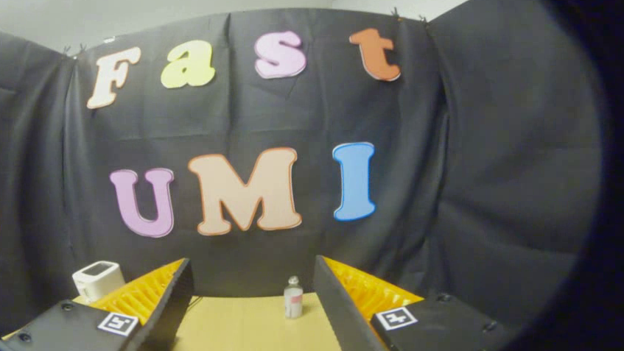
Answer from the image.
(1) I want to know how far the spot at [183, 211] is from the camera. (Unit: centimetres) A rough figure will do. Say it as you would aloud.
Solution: seventy-seven centimetres
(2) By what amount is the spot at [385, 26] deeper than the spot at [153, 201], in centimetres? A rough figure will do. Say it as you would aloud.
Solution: twenty centimetres
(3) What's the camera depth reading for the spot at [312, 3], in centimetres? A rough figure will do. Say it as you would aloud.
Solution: one hundred sixty-two centimetres
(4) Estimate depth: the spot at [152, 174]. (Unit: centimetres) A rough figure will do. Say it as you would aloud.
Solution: seventy-four centimetres
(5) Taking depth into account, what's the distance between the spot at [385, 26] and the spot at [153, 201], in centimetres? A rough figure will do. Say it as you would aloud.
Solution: one hundred forty-one centimetres
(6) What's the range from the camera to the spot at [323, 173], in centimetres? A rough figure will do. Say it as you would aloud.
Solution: eighty-six centimetres
